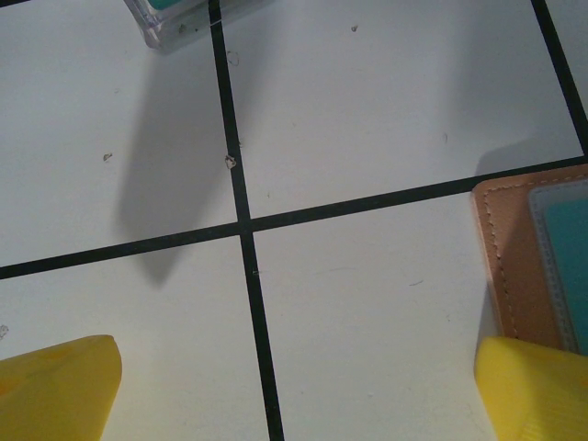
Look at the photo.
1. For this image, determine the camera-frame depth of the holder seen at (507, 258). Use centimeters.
9.7 centimeters.
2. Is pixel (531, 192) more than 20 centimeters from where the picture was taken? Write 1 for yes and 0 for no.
0
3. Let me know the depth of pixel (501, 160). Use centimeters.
10.3 centimeters.
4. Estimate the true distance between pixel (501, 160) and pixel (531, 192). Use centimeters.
1.2 centimeters.
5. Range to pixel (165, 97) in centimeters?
11.8 centimeters.
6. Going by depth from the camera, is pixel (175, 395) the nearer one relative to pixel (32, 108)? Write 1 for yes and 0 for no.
1
